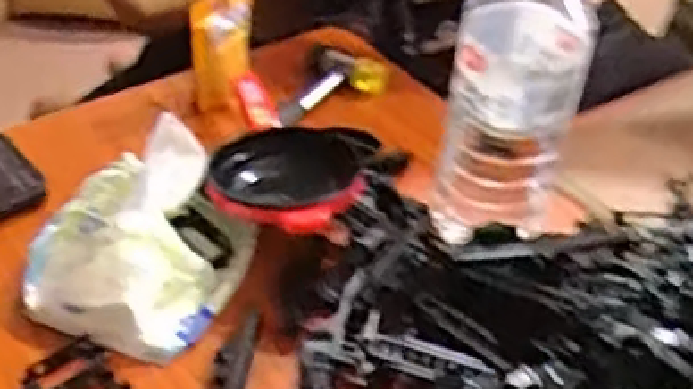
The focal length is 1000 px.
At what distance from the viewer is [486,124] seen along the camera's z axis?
557 millimetres

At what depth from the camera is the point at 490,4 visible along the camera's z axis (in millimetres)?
565

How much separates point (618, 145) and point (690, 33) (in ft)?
1.60

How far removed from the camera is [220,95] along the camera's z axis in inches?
29.63

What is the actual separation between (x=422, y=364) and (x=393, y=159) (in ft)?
0.65

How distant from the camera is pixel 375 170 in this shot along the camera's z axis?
0.69m

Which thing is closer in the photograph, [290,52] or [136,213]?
[136,213]

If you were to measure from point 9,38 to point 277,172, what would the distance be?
1649 millimetres

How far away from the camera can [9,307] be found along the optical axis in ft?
1.89

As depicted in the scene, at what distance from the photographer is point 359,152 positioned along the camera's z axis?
0.68 m

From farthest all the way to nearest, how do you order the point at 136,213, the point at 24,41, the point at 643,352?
1. the point at 24,41
2. the point at 136,213
3. the point at 643,352

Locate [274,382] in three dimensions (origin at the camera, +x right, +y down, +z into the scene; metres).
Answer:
(-0.039, 0.102, 0.542)

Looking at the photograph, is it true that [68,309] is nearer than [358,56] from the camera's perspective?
Yes

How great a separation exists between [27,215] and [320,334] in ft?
0.70

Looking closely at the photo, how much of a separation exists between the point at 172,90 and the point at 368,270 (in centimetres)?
27.2

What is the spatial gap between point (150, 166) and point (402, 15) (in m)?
0.43

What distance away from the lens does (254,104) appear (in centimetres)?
68.0

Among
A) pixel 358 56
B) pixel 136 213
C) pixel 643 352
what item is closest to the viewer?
pixel 643 352

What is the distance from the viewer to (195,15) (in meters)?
0.70

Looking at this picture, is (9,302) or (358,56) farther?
(358,56)

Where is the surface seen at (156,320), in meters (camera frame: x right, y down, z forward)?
(-0.108, 0.072, 0.565)

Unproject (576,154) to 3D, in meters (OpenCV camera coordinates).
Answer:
(0.163, -0.029, 0.729)

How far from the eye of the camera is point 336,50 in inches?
30.82
